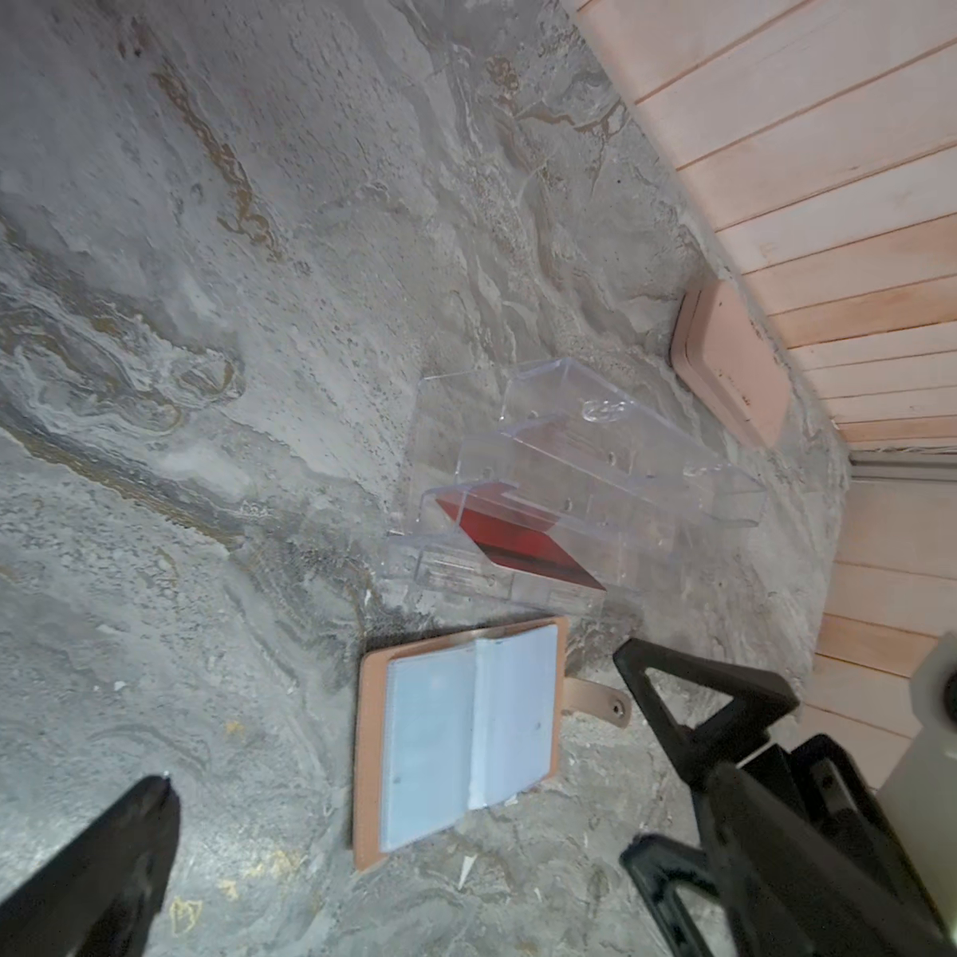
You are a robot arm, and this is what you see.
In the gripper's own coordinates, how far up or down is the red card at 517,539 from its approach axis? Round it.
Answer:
9 cm down
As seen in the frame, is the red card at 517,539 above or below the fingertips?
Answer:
above
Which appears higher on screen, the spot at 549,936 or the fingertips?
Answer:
the fingertips
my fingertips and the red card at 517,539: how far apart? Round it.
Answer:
approx 25 cm
